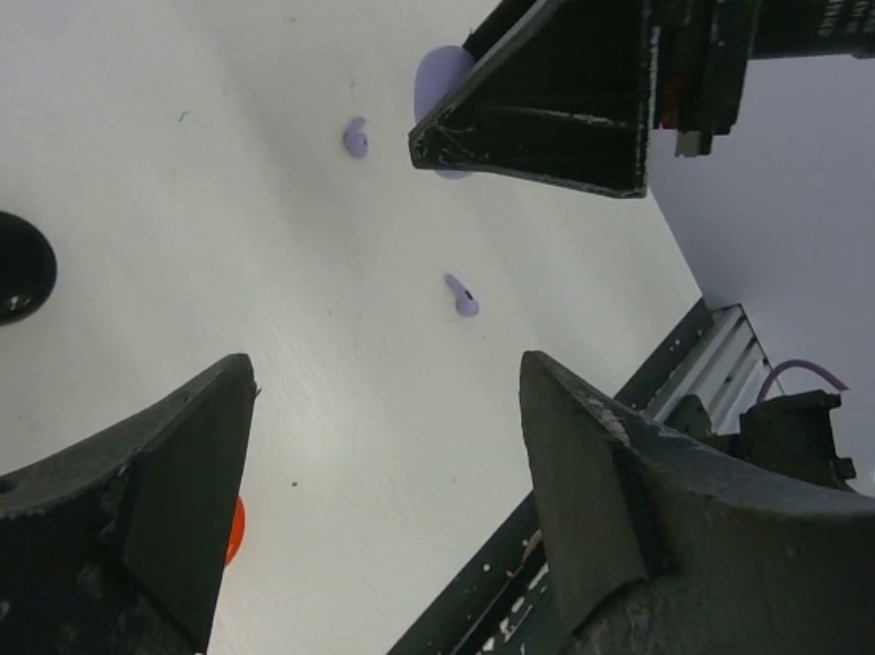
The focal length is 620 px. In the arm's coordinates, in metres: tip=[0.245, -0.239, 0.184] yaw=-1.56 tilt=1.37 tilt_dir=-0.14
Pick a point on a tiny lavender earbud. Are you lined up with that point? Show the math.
Tiny lavender earbud: pixel (466, 303)
Going straight down, the gripper lands at: (153, 463)
Offset right in the image ~ 0.191 m
Offset up in the image ~ 0.124 m
Image right, in the arm's axes = (cos(yaw), sin(yaw)) = (cos(-1.56), sin(-1.56)) = (0.011, -1.000)
Image up, in the arm's axes = (-sin(yaw), cos(yaw)) = (1.000, 0.011)
Move = offset right * image right + offset up * image up = 0.191 * (0.011, -1.000) + 0.124 * (1.000, 0.011) = (0.126, -0.190) m
Target = tip + move = (0.245, -0.239) + (0.126, -0.190) = (0.371, -0.429) m
Distance to move = sqrt(0.126**2 + (-0.190)**2) = 0.228 m
Lined up (within 0.02 m)? 0.228 >= 0.02, so no
